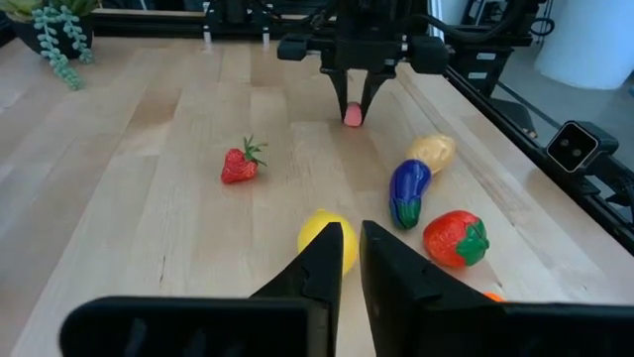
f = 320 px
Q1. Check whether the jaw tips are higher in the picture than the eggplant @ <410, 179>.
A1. No.

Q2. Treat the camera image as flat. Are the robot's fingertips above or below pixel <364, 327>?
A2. The robot's fingertips appear above pixel <364, 327> in the camera image.

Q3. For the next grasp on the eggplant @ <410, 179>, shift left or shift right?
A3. Easy: right.

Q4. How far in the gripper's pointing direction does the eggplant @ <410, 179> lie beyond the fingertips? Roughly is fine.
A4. Estimated 7 inches.

